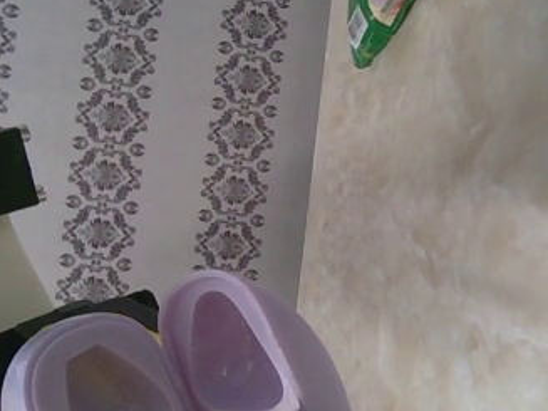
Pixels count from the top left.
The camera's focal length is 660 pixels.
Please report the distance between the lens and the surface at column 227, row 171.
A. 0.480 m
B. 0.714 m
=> B. 0.714 m
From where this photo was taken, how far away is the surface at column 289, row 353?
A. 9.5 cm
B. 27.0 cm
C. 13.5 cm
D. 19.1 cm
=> A. 9.5 cm
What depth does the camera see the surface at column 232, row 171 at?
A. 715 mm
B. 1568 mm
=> A. 715 mm
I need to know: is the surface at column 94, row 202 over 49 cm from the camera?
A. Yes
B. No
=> A. Yes
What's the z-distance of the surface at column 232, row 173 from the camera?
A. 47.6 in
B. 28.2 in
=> B. 28.2 in
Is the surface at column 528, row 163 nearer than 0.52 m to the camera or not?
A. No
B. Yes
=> B. Yes
